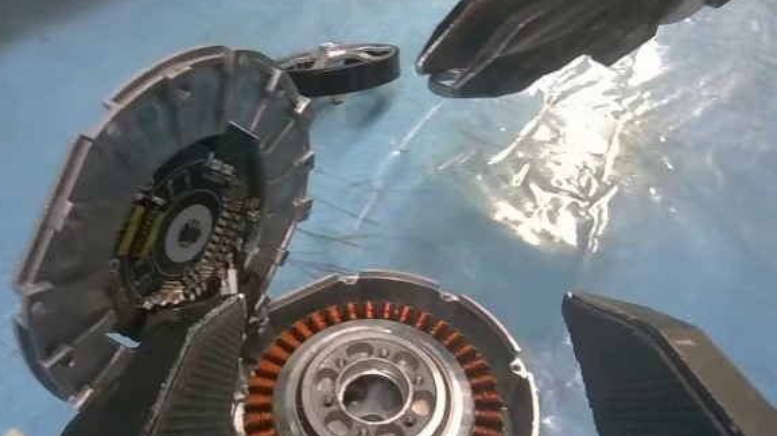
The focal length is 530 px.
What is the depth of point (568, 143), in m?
0.31
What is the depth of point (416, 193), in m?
0.28
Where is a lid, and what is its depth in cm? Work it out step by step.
Position in the image: (177, 203)
Opposite edges: (74, 403), (255, 53)
Size in pixels = √((255 - 74)² + (403 - 53)²) = 394 px
True size ≈ 8.6 cm
Distance = focal length × true size / size in pixels = 530 × 8.6 / 394 = 11.6 cm
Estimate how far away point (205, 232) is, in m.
0.14
